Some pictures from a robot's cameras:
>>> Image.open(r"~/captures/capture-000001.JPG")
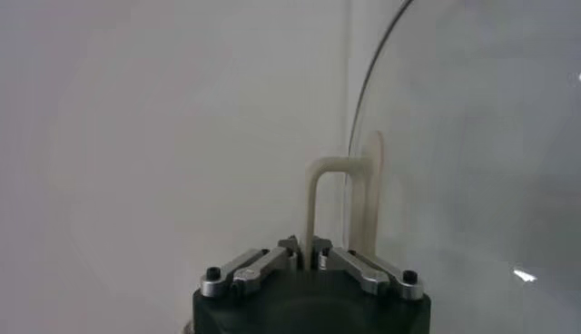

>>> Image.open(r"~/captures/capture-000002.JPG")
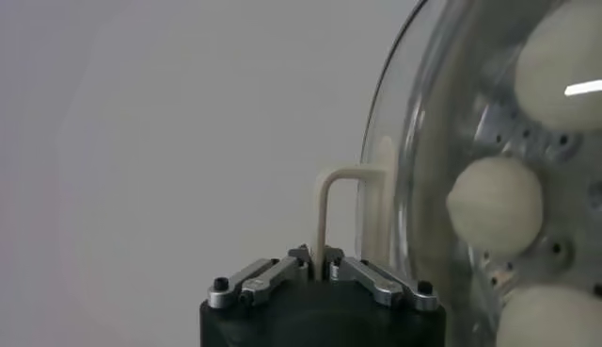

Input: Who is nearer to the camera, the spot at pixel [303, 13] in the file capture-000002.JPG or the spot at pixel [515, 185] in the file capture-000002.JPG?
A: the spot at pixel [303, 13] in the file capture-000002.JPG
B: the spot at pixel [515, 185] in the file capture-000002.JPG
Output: B
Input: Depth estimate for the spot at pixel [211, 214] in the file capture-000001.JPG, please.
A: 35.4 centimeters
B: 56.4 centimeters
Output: B
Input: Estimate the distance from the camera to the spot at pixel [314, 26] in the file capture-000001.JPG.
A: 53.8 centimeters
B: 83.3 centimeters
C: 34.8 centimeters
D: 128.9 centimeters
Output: A
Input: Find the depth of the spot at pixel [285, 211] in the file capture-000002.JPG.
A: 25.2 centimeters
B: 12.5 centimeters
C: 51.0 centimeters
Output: C
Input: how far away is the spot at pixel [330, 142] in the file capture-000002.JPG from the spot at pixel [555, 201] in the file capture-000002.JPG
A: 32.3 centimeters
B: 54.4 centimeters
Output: A
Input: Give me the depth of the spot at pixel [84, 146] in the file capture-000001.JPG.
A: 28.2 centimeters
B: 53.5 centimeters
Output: B
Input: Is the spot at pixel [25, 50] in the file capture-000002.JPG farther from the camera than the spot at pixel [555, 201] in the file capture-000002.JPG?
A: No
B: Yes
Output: B
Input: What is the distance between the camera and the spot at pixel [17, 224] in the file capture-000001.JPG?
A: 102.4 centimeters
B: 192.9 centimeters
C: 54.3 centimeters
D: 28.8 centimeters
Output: C
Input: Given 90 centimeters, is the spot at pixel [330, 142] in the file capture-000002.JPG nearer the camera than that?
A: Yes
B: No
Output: A
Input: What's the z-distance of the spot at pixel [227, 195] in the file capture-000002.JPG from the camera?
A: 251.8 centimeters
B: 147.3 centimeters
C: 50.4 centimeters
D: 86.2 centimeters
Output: C
